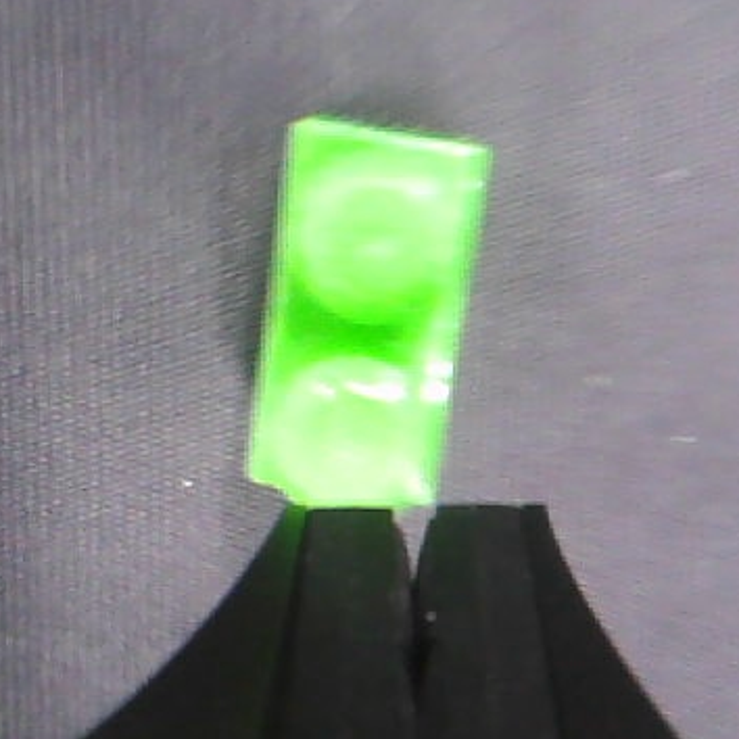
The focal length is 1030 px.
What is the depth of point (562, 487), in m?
0.204
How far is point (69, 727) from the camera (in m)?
0.213
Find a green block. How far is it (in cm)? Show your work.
Location: (368, 318)
Endpoints: (265, 305), (459, 332)
Apparent size = √((459 - 265)² + (332 - 305)²) = 196 px
Actual size ≈ 3.0 cm
Distance = focal length × actual size / apparent size = 1030 × 3.0 / 196 = 15.8 cm
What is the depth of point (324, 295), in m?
0.153
